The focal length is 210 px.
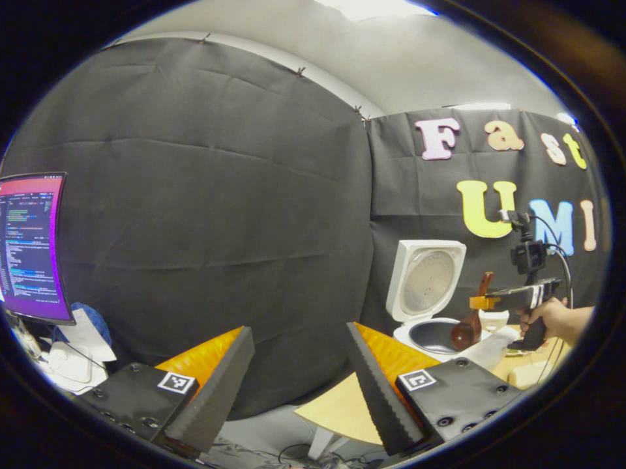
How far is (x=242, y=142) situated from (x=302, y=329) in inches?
36.61

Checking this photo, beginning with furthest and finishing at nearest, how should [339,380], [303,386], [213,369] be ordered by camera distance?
[339,380] → [303,386] → [213,369]

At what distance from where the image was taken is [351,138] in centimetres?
120.9

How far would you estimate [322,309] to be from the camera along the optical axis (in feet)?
3.19

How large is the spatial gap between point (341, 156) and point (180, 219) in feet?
3.07

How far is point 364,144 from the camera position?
1.29 meters

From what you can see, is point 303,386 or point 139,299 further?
point 303,386

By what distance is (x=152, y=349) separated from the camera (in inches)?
15.72

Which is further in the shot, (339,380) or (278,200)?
(339,380)

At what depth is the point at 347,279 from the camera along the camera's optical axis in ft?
3.60

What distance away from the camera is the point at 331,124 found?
106.7 cm

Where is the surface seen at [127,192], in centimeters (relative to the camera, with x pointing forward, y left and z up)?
(36.2, 46.8, 12.5)

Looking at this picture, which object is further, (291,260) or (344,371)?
(344,371)

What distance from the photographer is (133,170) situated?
14.35 inches

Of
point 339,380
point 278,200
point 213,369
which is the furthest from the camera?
point 339,380

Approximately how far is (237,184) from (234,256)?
0.27 metres

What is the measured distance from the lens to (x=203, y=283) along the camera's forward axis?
1.796 ft

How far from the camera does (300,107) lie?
33.98 inches

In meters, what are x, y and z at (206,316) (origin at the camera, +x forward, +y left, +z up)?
(0.548, 0.333, -0.298)

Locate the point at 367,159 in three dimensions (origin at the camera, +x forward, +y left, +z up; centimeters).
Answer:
(128.4, -37.2, 57.2)

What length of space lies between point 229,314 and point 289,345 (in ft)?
1.29

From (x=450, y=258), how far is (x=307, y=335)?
0.75m

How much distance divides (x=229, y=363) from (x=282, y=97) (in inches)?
41.79
